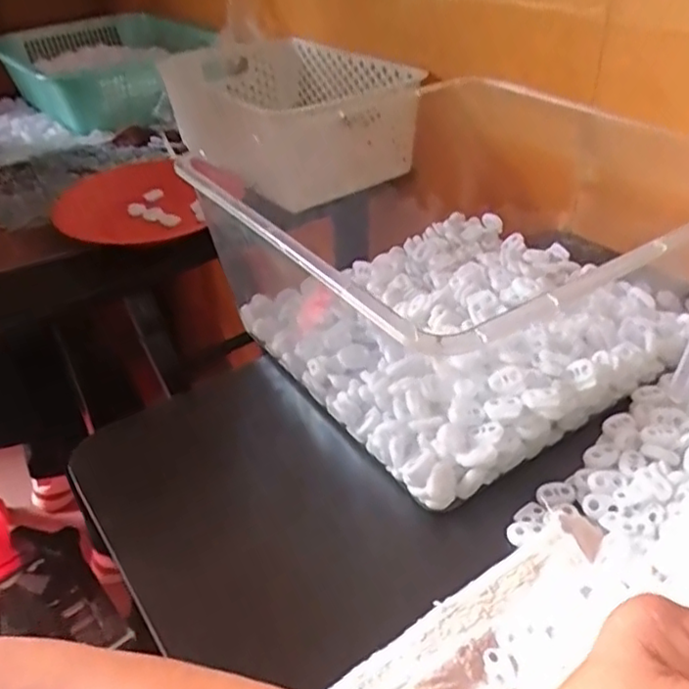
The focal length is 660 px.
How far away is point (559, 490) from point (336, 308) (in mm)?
224

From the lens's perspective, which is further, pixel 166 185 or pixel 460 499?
pixel 166 185

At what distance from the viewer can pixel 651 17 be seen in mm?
574

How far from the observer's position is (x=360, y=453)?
43.5 cm

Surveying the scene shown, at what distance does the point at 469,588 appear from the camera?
33.8 centimetres

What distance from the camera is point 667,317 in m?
0.485

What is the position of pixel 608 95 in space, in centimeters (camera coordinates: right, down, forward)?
(24.0, -22.6, 60.1)

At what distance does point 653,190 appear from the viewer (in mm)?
692

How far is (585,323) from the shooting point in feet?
1.490

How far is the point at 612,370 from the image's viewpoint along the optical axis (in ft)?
1.374

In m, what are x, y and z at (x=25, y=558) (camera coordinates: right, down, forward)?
(-0.436, 0.293, 0.906)

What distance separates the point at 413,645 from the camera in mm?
315

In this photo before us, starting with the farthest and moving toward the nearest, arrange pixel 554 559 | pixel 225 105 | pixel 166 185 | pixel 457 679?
pixel 225 105 → pixel 166 185 → pixel 554 559 → pixel 457 679

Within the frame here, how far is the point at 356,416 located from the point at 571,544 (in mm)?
149

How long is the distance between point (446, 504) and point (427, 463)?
0.084ft

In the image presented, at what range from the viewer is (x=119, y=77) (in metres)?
0.926

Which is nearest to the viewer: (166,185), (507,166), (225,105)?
(507,166)

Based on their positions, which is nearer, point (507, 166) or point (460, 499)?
point (460, 499)

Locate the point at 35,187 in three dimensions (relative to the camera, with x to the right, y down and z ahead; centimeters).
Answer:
(-38.2, -19.4, 81.8)

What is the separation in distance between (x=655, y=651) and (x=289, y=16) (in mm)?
1062

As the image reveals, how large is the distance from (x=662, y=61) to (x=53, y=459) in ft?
4.451

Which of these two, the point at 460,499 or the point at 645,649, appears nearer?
the point at 645,649

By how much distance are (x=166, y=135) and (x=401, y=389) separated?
66.3cm
